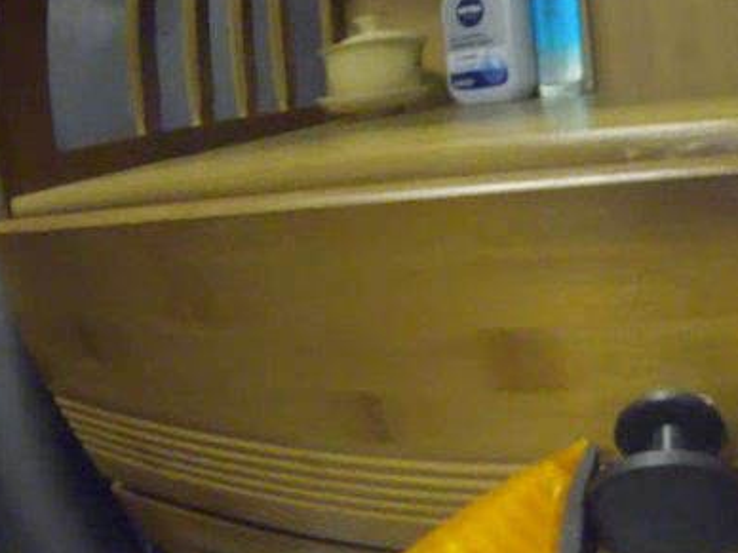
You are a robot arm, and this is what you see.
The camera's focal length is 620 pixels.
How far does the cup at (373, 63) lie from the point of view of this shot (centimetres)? 41.4cm
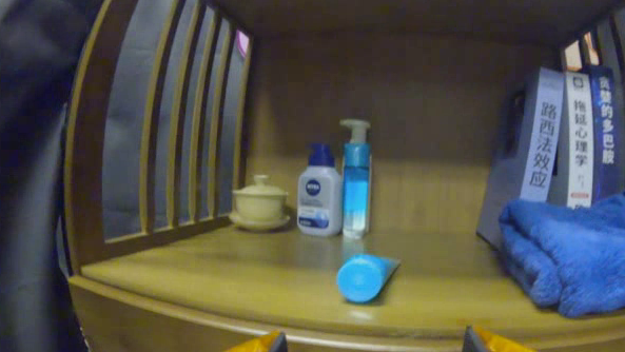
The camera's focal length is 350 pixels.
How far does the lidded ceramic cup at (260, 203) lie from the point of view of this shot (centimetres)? 49.5cm
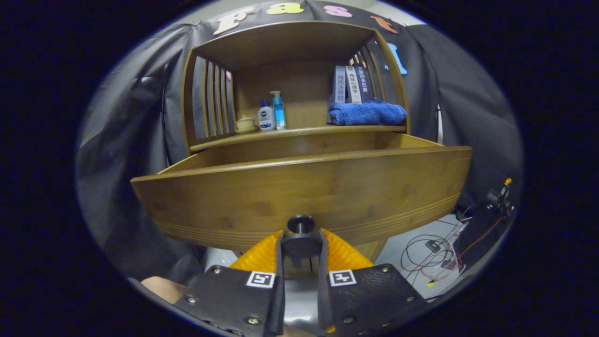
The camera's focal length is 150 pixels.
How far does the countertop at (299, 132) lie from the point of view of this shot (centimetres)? 29.1cm
